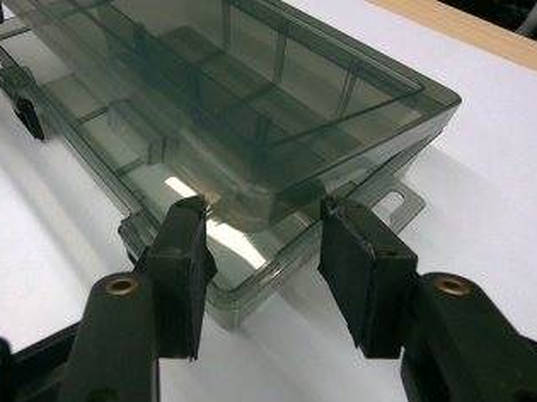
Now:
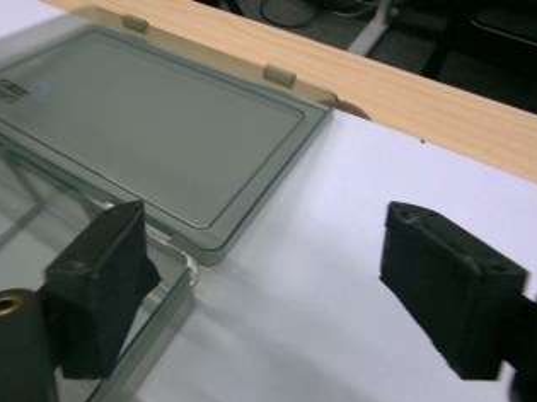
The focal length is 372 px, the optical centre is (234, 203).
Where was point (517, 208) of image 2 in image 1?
out of view
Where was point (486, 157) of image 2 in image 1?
out of view
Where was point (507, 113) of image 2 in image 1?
out of view
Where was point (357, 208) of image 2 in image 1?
out of view
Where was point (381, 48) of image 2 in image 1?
hidden
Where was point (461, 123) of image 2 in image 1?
out of view
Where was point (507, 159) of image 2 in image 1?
out of view
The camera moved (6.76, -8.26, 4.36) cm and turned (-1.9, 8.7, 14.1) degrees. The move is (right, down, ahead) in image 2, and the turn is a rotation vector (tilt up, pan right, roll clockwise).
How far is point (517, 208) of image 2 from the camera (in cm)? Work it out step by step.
Match in image 1: out of view, so can't triangulate
Depth ≈ 18.5 cm
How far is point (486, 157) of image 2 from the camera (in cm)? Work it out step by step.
Match in image 1: out of view, so can't triangulate
Depth ≈ 24.0 cm
